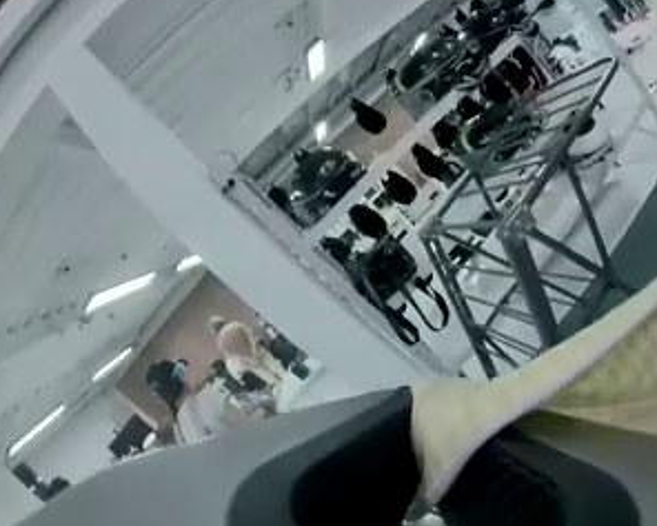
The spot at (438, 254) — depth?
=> Estimated at 1.043 m.
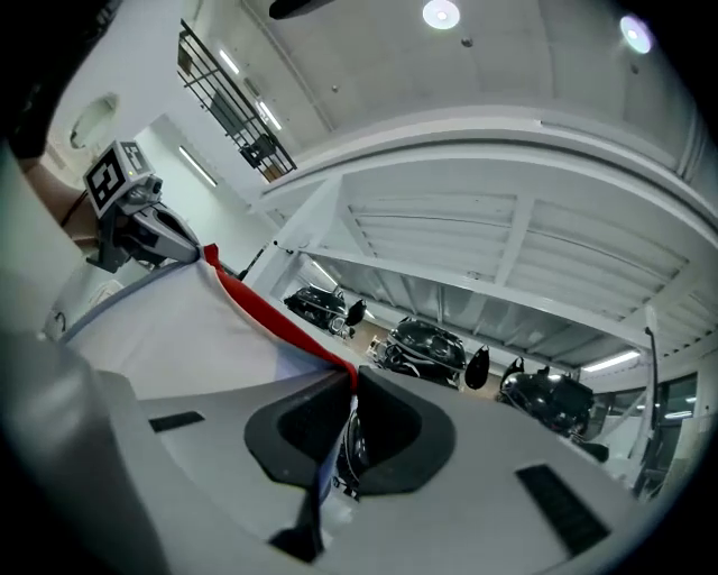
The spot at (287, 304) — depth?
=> Estimated at 0.967 m.
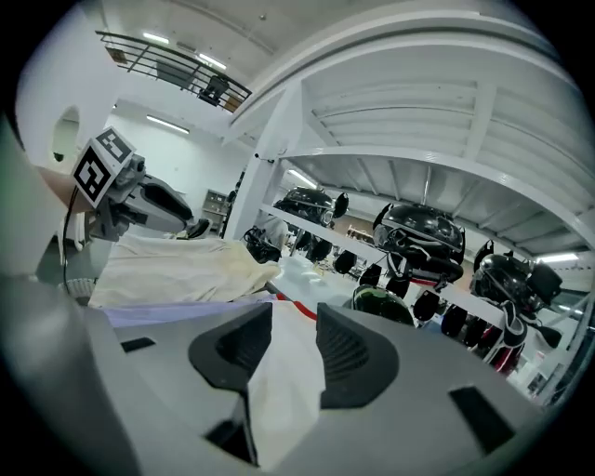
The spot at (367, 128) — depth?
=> Estimated at 1.501 m.
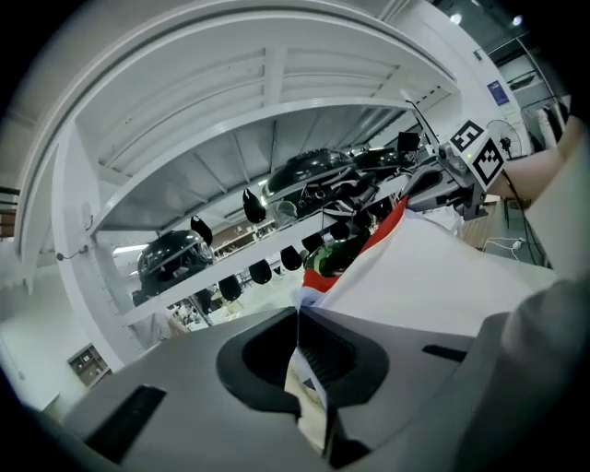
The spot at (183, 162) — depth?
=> Estimated at 0.414 m.
